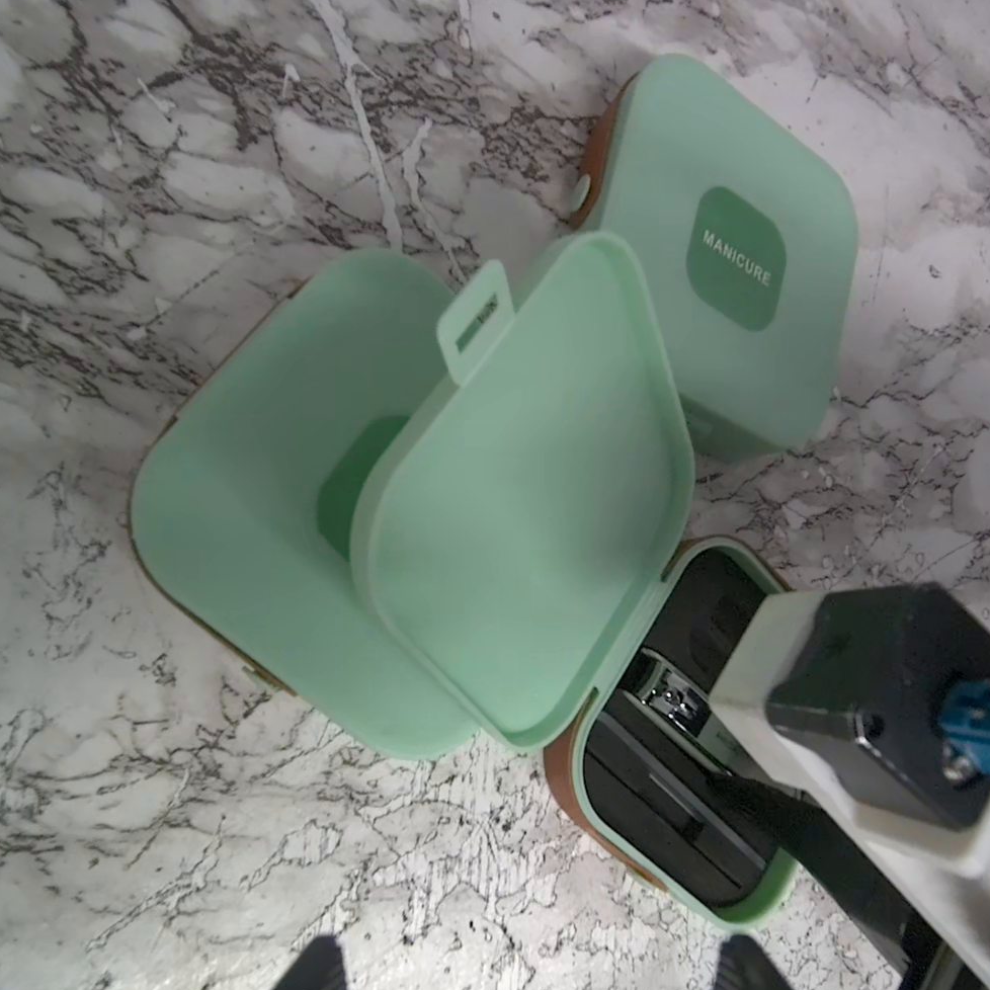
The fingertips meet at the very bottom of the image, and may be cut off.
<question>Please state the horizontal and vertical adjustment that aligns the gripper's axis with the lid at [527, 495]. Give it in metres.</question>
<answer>0.003 right / 0.032 up</answer>
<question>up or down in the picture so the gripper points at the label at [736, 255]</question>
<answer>up</answer>
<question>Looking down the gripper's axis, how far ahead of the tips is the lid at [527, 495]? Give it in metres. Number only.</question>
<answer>0.093</answer>
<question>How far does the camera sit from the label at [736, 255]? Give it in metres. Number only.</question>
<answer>0.228</answer>
